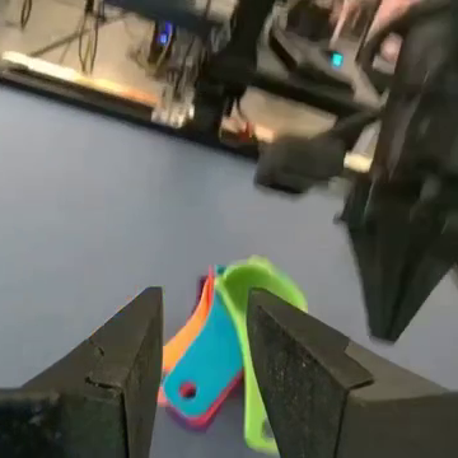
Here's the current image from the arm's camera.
How far are you from the green measuring cup? Measure from the fingertips. Answer in inches.
About 8 in from the green measuring cup.
